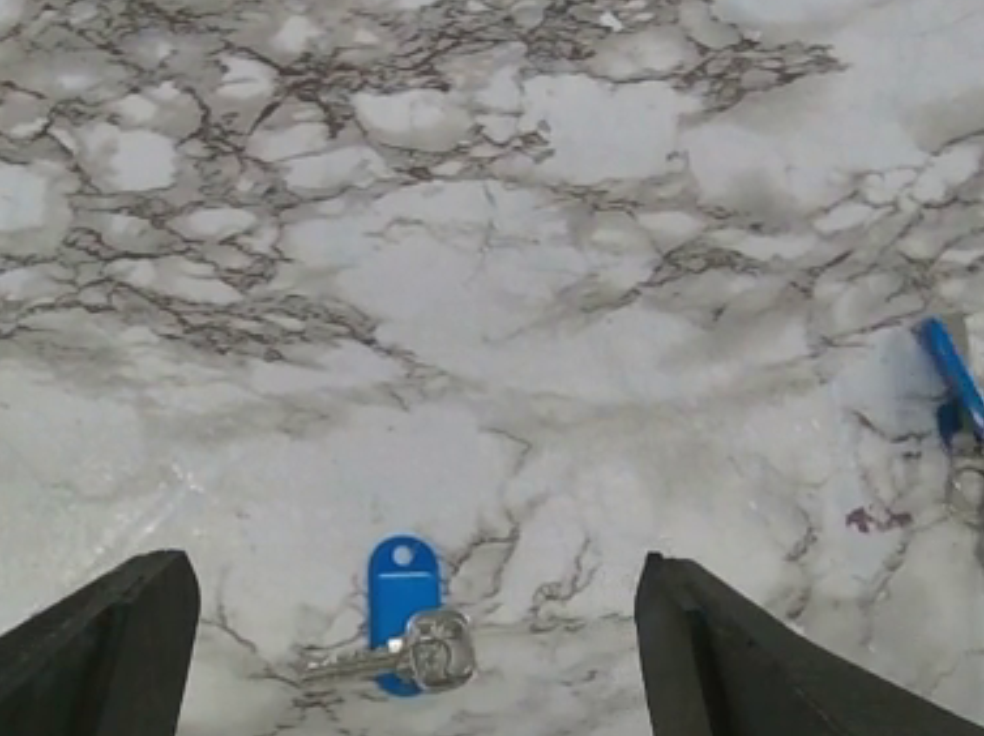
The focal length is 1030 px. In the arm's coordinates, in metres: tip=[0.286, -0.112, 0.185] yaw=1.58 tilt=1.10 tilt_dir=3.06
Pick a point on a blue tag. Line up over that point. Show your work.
Blue tag: at (403, 575)
Where the gripper would land: (336, 631)
Error right in the picture ≈ 0.020 m
Error up in the picture ≈ 0.017 m
Picture right, in the arm's axes = (cos(yaw), sin(yaw)) = (cos(1.58), sin(1.58)) = (-0.009, 1.000)
Picture up, in the arm's axes = (-sin(yaw), cos(yaw)) = (-1.000, -0.009)
Move = error right × picture right + error up × picture up = 0.020 × (-0.009, 1.000) + 0.017 × (-1.000, -0.009) = (-0.017, 0.020) m
Goal = tip + move = (0.286, -0.112) + (-0.017, 0.020) = (0.269, -0.092) m
Distance to move = √((-0.017)² + 0.020²) = 0.026 m
Lined up before moving (within 0.02 m)? 0.026 ≥ 0.02, so no
